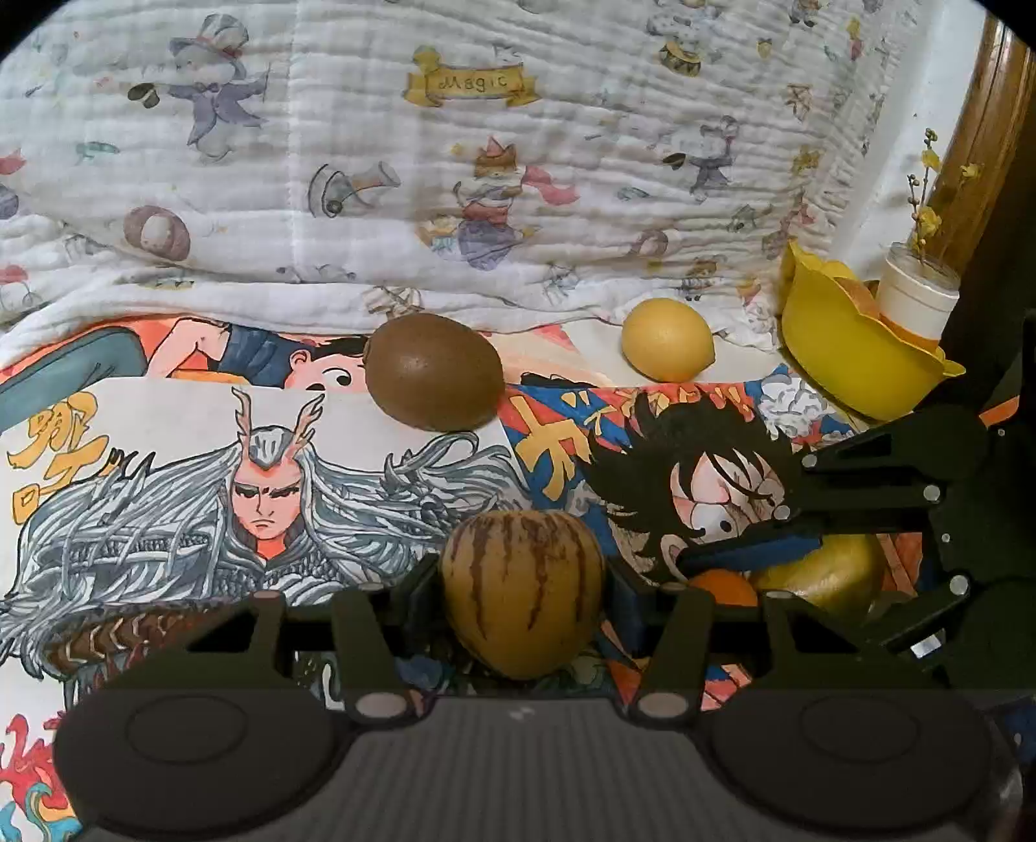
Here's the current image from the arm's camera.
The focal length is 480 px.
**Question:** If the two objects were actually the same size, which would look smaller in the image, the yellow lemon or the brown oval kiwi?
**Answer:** The yellow lemon.

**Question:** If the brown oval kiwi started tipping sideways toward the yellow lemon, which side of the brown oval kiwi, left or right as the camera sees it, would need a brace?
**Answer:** Right.

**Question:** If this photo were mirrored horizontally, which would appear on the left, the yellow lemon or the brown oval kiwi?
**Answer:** The yellow lemon.

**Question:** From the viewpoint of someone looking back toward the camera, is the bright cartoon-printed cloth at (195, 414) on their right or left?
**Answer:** Right.

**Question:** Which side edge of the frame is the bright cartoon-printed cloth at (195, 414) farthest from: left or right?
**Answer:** Right.

